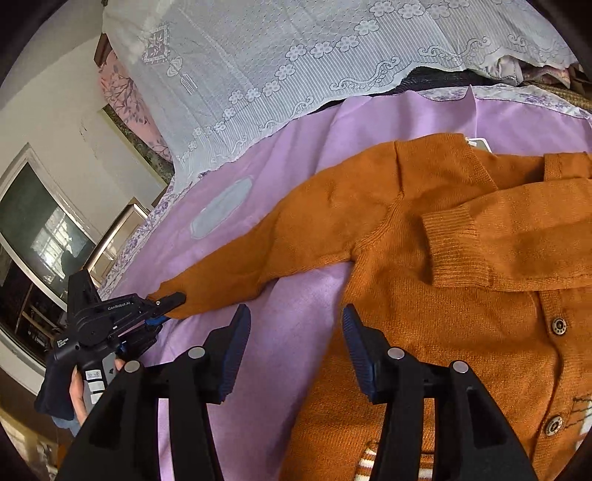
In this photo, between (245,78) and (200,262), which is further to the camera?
(245,78)

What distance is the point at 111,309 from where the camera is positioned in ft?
0.518

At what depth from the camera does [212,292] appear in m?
0.236

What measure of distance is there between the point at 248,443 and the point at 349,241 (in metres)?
0.169

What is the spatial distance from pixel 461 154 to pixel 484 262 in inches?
4.27

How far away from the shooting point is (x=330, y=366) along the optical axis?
0.406 feet

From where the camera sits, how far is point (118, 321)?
16.3cm

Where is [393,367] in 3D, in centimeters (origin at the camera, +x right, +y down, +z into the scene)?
(3.5, 4.2, 7.0)

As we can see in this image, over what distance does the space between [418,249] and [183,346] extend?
9.59 inches

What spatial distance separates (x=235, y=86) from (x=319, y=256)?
582mm

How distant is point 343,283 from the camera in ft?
0.526

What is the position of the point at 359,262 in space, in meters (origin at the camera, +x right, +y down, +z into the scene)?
(0.044, 0.008, 0.158)

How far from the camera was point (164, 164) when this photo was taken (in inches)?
50.11

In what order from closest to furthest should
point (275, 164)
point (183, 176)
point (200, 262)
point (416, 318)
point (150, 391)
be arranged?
1. point (150, 391)
2. point (416, 318)
3. point (200, 262)
4. point (275, 164)
5. point (183, 176)

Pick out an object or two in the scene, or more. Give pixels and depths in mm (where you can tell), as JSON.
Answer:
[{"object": "orange knit cardigan", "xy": [463, 259], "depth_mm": 122}, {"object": "window", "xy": [37, 237]}, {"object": "white lace cloth", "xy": [315, 67]}, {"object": "purple sheet", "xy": [296, 333], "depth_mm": 147}]

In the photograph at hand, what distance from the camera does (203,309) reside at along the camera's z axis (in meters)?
0.228

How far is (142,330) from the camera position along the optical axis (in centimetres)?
22.0

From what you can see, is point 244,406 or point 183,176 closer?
point 244,406
